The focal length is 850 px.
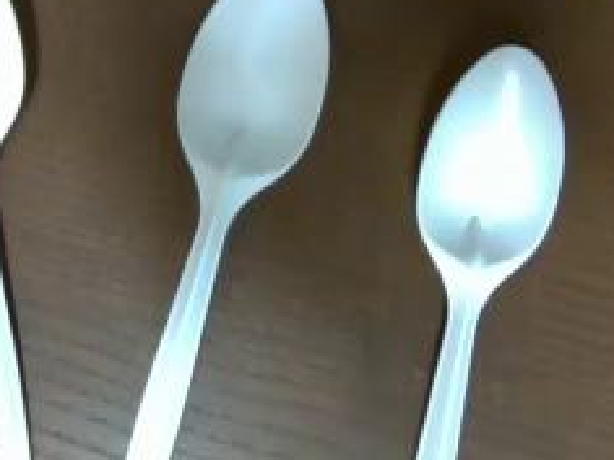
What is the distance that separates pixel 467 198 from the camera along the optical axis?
0.749 ft

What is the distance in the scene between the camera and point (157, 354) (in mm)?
230

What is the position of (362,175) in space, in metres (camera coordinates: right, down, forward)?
(0.015, -0.015, 0.235)

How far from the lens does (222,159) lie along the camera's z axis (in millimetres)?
226

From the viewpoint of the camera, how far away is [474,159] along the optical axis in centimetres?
22.7

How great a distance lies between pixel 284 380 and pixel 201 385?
0.023 meters

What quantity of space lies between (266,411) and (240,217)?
54mm

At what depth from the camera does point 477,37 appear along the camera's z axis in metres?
0.238

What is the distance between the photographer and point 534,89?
228 mm

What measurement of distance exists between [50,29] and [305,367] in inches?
4.58

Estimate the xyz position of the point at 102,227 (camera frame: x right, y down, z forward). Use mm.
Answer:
(-56, -1, 231)

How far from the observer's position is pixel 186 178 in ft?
0.762

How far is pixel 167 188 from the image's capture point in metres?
0.232

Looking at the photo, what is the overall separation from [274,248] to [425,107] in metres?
0.057

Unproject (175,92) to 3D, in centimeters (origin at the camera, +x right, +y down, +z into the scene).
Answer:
(-3.6, -3.8, 23.3)

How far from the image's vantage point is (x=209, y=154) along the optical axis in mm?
226

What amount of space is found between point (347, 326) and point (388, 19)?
3.36 inches

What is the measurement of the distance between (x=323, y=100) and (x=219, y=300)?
0.062m
